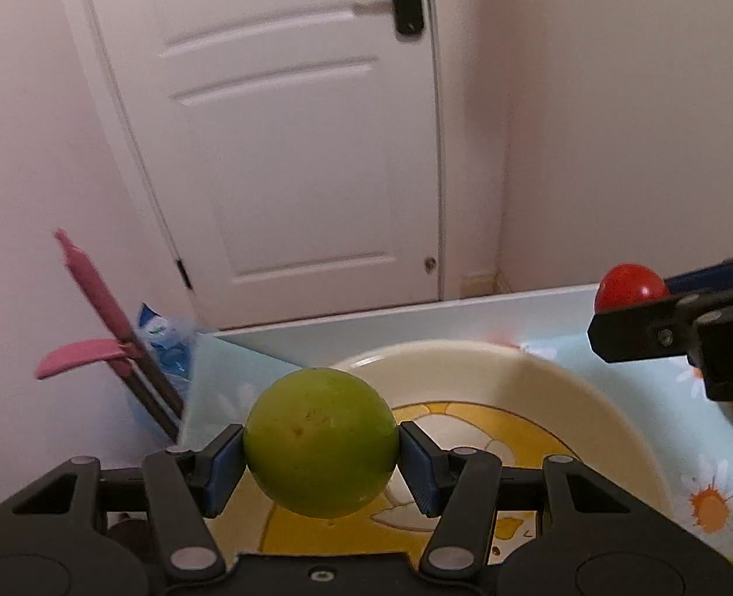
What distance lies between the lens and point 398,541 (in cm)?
16.8

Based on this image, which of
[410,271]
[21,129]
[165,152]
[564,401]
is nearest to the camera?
[564,401]

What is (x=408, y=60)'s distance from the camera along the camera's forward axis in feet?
2.993

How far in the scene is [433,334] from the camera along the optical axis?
0.781 ft

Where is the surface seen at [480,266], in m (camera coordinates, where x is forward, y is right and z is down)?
(1.342, 0.359, -0.102)

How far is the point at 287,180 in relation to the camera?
1083 millimetres

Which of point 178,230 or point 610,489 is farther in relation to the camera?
point 178,230

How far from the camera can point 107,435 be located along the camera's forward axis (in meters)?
0.778

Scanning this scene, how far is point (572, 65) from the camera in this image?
669 mm

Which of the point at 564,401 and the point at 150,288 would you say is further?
the point at 150,288

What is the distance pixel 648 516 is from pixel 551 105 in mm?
922

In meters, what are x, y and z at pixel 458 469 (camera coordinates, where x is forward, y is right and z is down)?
(0.104, 0.024, 0.043)

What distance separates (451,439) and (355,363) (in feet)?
0.200

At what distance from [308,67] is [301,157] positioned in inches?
9.22

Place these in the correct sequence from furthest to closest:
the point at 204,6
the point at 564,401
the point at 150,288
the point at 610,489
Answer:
the point at 150,288 → the point at 204,6 → the point at 564,401 → the point at 610,489

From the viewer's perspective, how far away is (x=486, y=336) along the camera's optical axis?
24.7 centimetres

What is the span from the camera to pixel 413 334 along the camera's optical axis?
235 mm

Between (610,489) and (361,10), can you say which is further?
(361,10)

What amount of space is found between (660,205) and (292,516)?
0.638 meters

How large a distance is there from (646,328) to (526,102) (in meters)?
0.965

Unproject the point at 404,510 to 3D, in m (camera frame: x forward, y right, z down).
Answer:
(0.179, 0.019, 0.094)

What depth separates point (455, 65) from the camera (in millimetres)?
924
